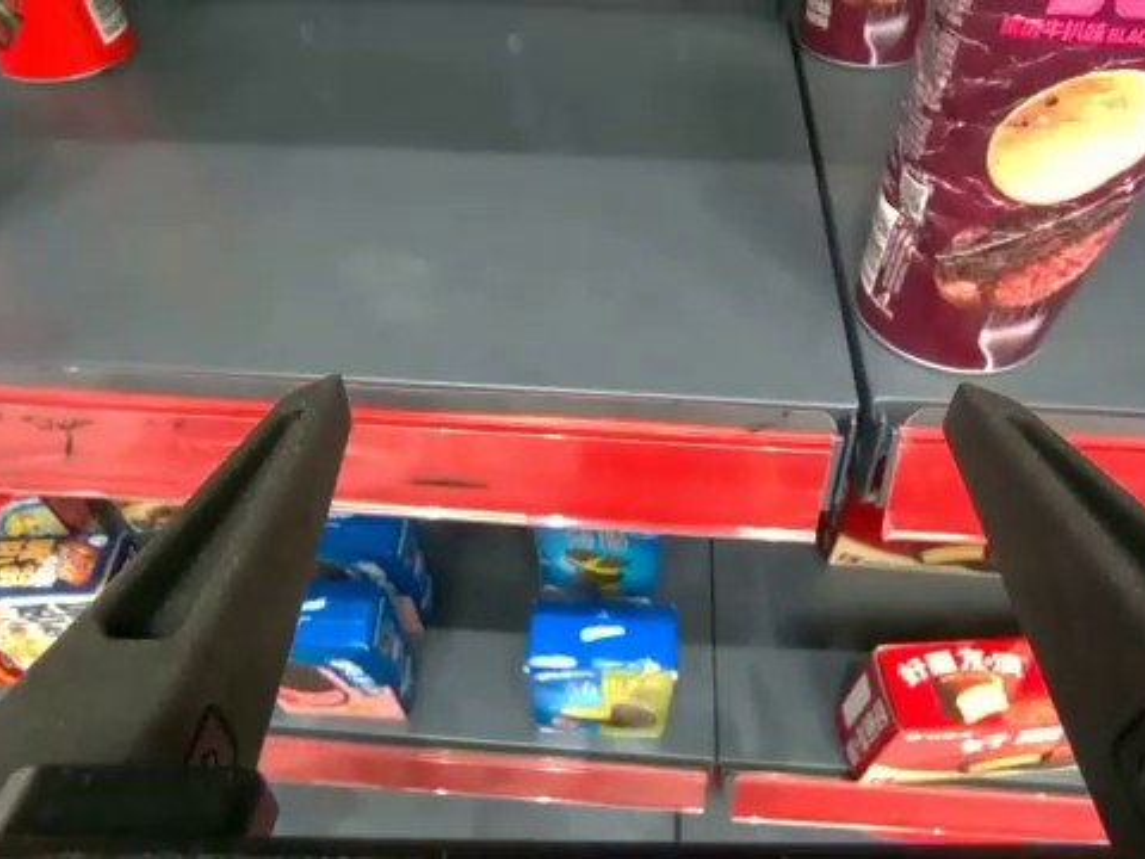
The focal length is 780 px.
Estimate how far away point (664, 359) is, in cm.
25.8
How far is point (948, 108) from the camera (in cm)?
19.9
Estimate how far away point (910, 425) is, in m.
0.246
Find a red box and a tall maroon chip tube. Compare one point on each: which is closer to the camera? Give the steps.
Red box: at (948, 714), depth ~ 48.6 cm
Tall maroon chip tube: at (1065, 84), depth ~ 18.4 cm
Comparison: 18.4 < 48.6
Answer: tall maroon chip tube
